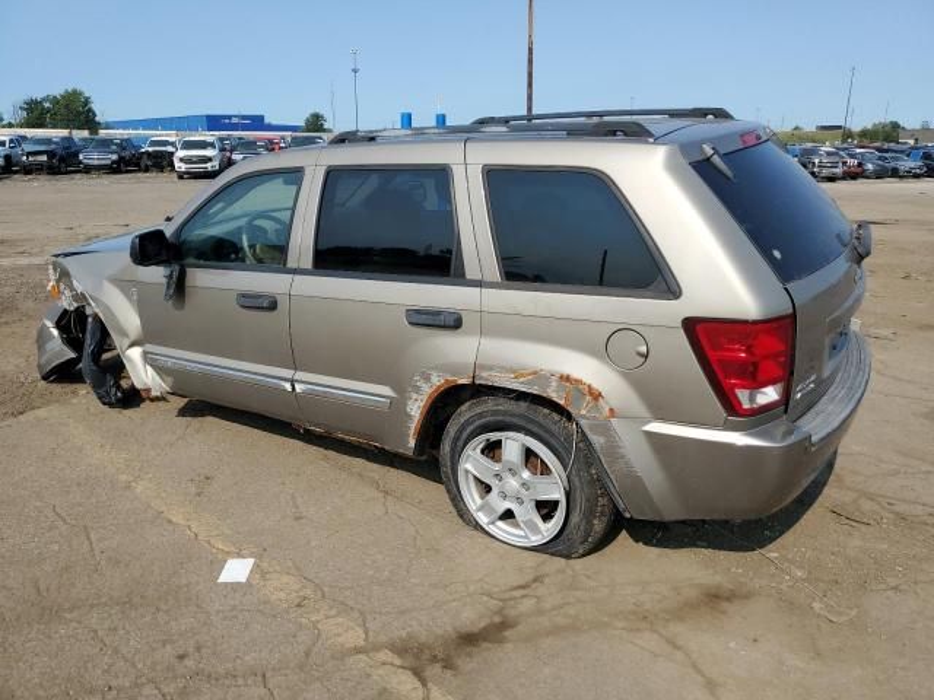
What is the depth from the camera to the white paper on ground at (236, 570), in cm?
329.3
